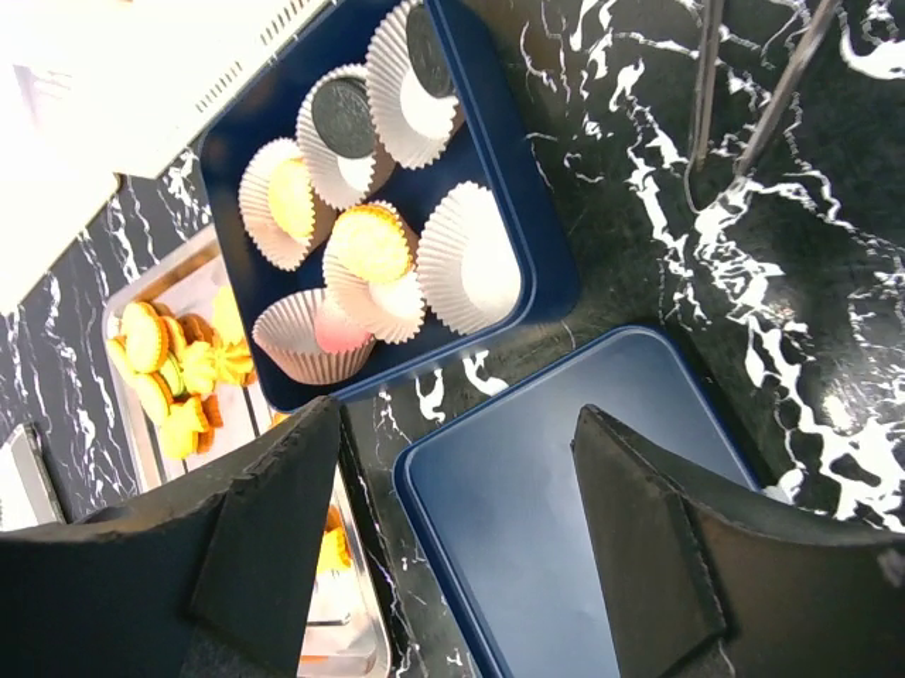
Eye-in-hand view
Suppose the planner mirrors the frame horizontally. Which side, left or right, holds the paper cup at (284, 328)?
Right
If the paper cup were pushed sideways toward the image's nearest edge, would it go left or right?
Left
